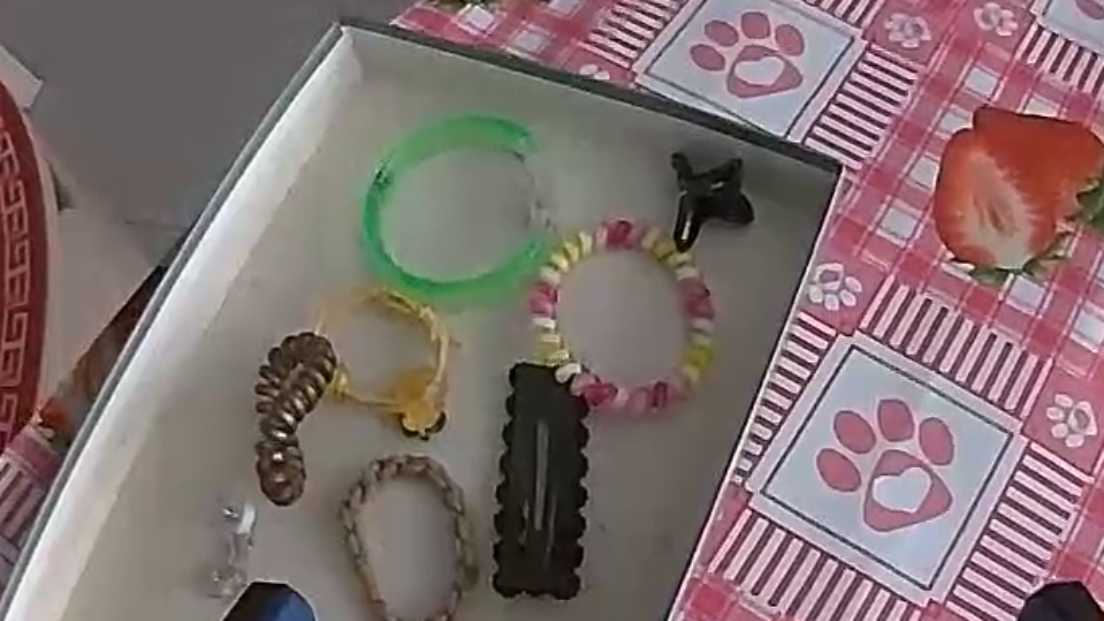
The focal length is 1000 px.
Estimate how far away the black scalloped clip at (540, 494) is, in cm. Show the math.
Actual size ≈ 7.8 cm
Endpoints: (535, 599), (548, 369)
Size in the image = √((548 − 535)² + (599 − 369)²) = 230 px
Distance = focal length × actual size / size in the image = 1000 × 7.8 / 230 = 33.9 cm
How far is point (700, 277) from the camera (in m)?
0.348
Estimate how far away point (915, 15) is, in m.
0.404
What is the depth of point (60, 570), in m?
0.309
